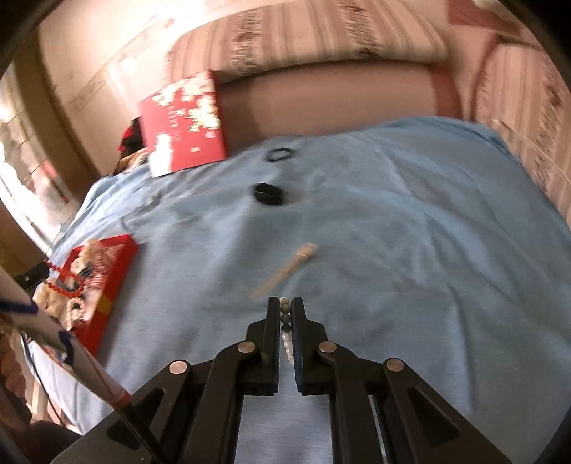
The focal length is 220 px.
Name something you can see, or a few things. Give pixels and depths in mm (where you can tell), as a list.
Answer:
- white pearl bracelet (286, 337)
- beige hair pin (286, 270): 235 mm

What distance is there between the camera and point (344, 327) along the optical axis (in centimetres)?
18.0

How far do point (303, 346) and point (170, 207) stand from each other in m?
0.373

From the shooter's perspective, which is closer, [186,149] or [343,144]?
[343,144]

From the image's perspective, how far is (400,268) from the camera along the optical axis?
0.202 metres

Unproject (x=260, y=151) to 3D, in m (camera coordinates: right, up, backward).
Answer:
(-0.046, 0.208, -0.446)

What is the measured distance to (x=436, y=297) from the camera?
0.168m

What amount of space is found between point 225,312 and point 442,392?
22.2cm

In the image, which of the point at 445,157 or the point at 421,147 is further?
the point at 421,147

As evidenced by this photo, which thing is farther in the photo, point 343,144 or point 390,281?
point 343,144

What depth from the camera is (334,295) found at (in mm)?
203

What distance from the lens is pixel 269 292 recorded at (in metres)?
0.223

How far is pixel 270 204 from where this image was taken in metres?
0.291

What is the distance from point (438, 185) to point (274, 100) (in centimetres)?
41.2

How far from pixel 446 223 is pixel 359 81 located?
1.295 feet

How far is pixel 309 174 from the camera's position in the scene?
1.103ft

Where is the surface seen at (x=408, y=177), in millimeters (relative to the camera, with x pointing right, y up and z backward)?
(187, 102, -274)

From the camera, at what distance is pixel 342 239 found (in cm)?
24.3
